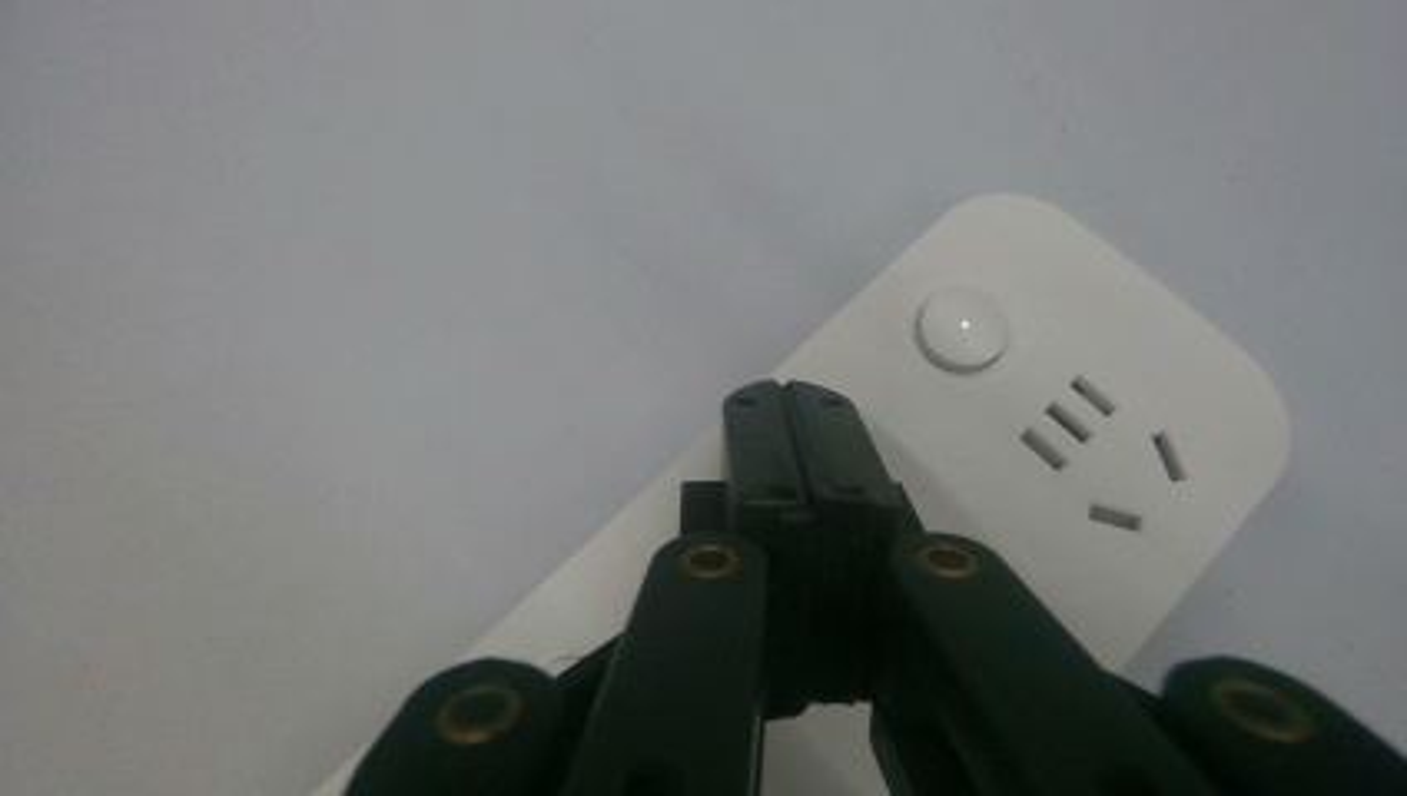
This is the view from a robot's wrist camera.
**What's the round button's width? Give it in inches. Use a full sentence.**
In reality, the round button is 0.5 inches wide.

**At what distance from the camera does the white power strip appear? Give it in inches. Use a full sentence.**
The camera sees the white power strip at a depth of 4.5 inches.

**What's the straight distance from the round button @ column 960, row 316 over to the white power strip @ column 1073, row 416? Give it in inches. Use a full sentence.**
Taking depth into account, the round button @ column 960, row 316 and the white power strip @ column 1073, row 416 are 0.9 inches apart.

